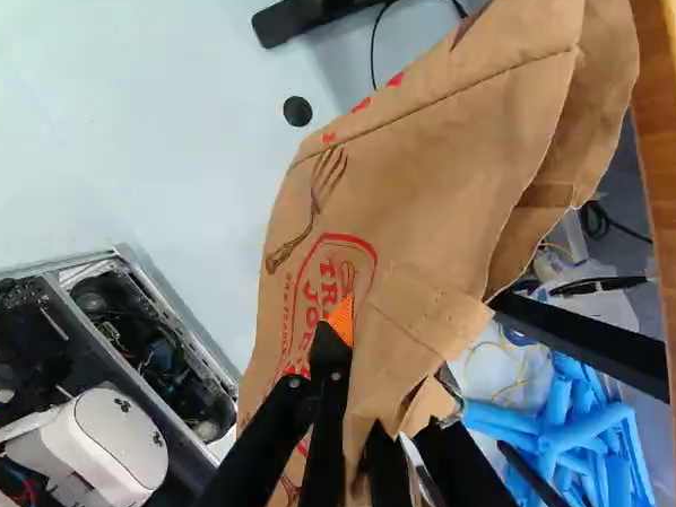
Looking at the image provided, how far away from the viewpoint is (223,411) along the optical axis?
692 mm

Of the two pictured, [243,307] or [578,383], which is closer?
[243,307]

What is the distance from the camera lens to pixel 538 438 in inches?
31.82

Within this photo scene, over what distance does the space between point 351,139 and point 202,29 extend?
75.2cm

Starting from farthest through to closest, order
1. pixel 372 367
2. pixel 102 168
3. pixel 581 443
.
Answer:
1. pixel 581 443
2. pixel 102 168
3. pixel 372 367

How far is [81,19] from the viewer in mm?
615

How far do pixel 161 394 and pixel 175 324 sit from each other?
0.157m

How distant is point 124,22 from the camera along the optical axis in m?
0.633

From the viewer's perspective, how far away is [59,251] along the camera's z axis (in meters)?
0.658

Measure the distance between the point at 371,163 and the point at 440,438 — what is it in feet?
0.417

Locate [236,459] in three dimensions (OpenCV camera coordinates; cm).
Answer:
(-3.5, 7.1, 9.0)

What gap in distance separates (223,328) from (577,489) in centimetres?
172.4

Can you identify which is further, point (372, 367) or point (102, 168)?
point (102, 168)

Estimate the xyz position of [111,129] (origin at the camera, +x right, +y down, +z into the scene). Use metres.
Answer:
(-0.507, -0.277, 0.652)

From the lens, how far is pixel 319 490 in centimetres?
7.9

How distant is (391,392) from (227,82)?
0.806m

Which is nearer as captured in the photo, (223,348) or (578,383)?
(223,348)

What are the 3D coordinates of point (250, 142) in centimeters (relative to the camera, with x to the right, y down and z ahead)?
(-21.9, -27.8, 71.8)

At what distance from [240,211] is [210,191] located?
0.082 meters

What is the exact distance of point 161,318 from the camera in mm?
656

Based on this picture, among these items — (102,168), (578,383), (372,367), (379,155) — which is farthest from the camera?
(578,383)

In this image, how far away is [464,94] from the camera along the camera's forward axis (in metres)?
0.101

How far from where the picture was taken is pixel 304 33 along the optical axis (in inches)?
28.02
